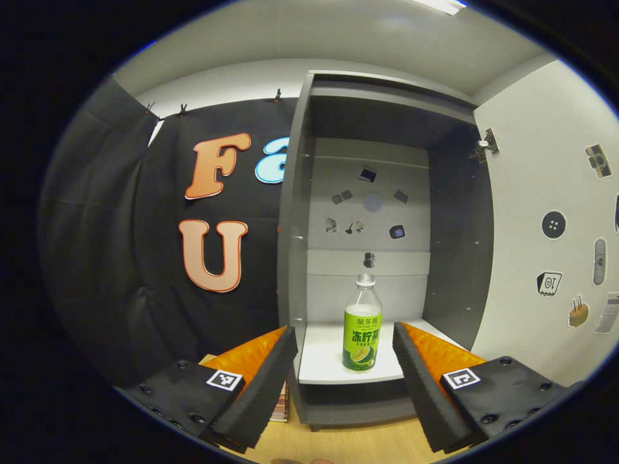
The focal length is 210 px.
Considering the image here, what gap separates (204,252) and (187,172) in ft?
1.353

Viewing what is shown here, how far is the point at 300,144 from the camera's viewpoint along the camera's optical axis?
0.287 m

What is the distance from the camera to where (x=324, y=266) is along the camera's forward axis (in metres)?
0.547

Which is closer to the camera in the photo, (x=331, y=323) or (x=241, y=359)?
(x=241, y=359)

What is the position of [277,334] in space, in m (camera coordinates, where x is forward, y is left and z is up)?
(0.140, 0.028, -0.088)

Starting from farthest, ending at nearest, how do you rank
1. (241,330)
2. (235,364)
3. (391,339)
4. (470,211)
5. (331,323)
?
1. (241,330)
2. (331,323)
3. (391,339)
4. (470,211)
5. (235,364)

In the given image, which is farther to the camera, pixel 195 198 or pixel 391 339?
pixel 195 198

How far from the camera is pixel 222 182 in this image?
77.7 cm

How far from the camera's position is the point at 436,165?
0.499 metres

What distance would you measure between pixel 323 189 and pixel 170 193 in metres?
0.723

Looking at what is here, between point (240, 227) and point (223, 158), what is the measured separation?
35.5cm

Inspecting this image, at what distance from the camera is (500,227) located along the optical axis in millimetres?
248

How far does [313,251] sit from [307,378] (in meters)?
0.361

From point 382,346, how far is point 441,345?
35.6cm

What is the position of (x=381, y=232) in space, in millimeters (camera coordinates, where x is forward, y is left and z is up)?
(551, -200, -1)

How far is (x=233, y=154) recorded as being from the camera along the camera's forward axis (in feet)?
2.593

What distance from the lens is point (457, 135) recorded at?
37.0 cm

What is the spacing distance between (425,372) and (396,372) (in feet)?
0.965

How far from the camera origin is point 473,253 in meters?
0.330

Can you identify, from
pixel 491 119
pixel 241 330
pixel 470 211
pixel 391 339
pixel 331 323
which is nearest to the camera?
pixel 491 119

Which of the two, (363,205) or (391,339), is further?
(363,205)

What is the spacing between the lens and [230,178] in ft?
2.546

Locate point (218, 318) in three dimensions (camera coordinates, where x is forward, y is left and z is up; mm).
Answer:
(749, 404, -408)
